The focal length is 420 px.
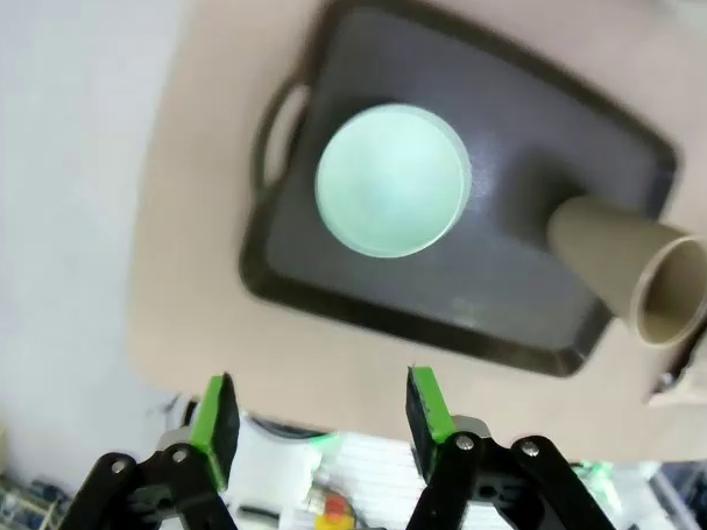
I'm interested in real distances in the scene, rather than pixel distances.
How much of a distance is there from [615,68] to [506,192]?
0.18 metres

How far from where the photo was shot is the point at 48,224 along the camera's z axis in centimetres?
120.2

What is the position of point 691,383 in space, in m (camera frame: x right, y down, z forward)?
(0.502, 0.174, 0.467)

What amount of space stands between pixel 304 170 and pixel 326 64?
0.311 feet

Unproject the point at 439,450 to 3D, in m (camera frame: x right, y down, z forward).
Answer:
(0.022, 0.047, 0.099)

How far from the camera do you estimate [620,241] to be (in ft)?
0.88

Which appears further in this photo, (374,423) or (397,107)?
(374,423)

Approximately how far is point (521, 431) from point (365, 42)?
1.601 feet

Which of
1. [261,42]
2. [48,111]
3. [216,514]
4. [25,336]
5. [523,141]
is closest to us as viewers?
[216,514]

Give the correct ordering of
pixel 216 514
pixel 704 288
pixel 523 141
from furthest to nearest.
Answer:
1. pixel 523 141
2. pixel 704 288
3. pixel 216 514

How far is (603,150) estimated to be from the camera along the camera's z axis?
362 mm

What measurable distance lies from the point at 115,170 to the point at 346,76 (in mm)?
1107

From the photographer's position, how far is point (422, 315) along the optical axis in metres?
0.42

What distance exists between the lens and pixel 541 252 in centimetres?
39.9

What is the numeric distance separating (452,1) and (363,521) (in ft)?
2.83

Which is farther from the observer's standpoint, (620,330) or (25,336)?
(25,336)

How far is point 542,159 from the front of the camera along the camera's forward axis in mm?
365

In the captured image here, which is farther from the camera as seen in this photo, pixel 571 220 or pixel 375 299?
pixel 375 299

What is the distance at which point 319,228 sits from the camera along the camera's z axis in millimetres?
382

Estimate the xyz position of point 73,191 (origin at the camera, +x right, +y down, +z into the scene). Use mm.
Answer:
(-918, -244, 1166)

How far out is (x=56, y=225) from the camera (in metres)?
1.21

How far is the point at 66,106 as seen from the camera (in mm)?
1059

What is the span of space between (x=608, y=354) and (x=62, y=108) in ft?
4.97
